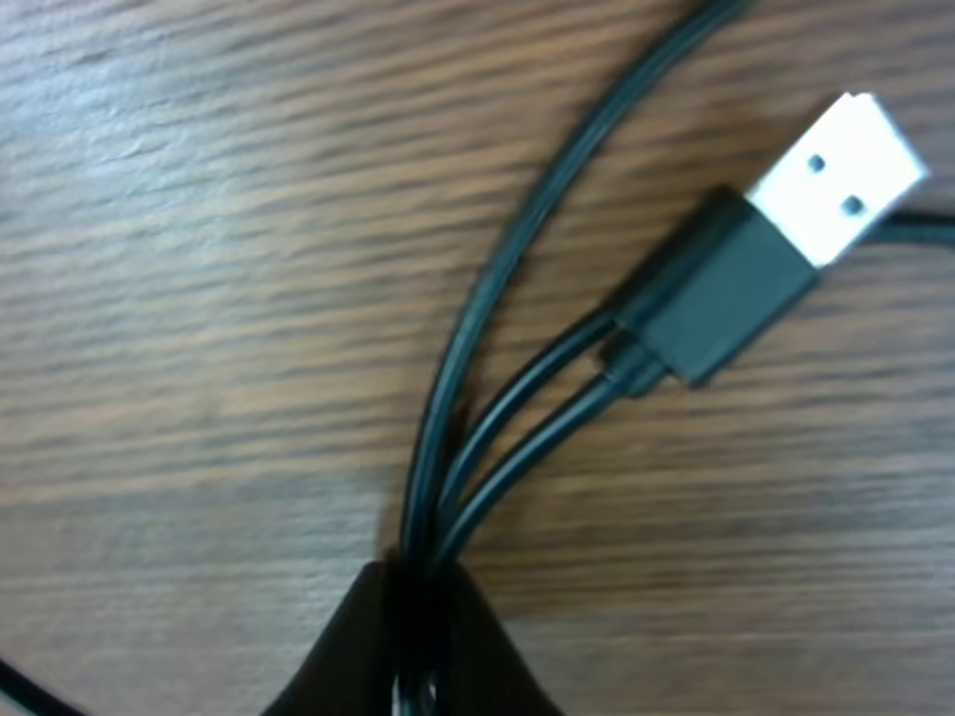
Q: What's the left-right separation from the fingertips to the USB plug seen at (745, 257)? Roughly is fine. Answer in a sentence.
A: The side-to-side move that centers the gripper on the USB plug seen at (745, 257) is 4 cm to the right.
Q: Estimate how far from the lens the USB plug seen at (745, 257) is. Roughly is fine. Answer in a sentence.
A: The depth of the USB plug seen at (745, 257) is 7 cm.
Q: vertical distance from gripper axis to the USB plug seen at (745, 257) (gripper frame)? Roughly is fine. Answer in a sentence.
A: Seen from the wrist camera, the USB plug seen at (745, 257) sits off the gripper axis vertically, at 5 cm up.
